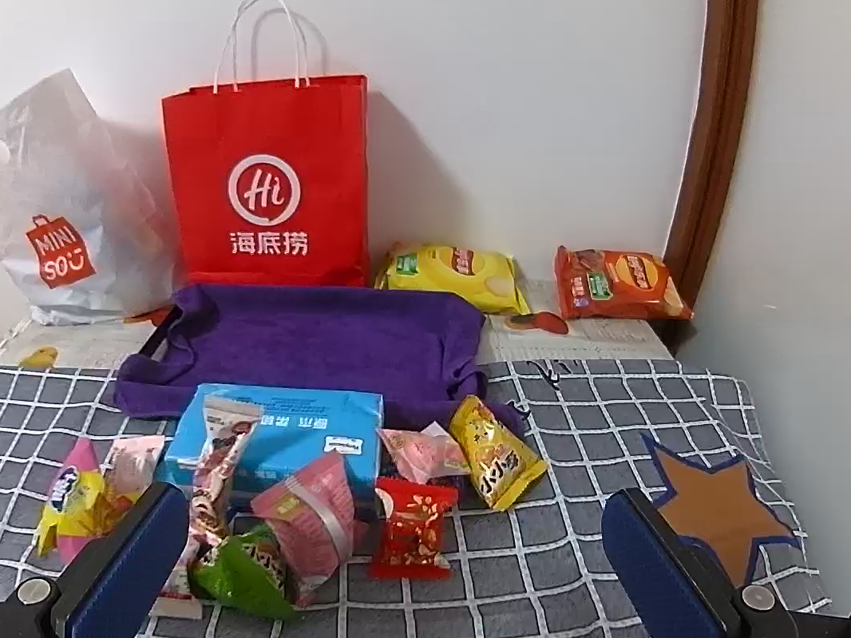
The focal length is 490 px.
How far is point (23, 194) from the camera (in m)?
0.435
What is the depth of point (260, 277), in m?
0.578
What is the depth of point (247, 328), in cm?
55.7
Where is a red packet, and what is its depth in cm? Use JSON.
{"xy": [409, 548], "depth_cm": 31.0}
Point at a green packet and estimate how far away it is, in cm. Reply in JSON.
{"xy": [245, 570], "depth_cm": 25.8}
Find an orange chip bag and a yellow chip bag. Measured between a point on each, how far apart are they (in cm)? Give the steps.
Orange chip bag: at (631, 285), depth ≈ 60.6 cm
Yellow chip bag: at (502, 465), depth ≈ 35.6 cm
Difference across the image ≈ 29.3 cm
Depth difference = 60.6 − 35.6 = 25.0 cm
Straight-line distance = √(difference across the image² + depth difference²) = √(29.3² + 25.0²) = 38.5 cm
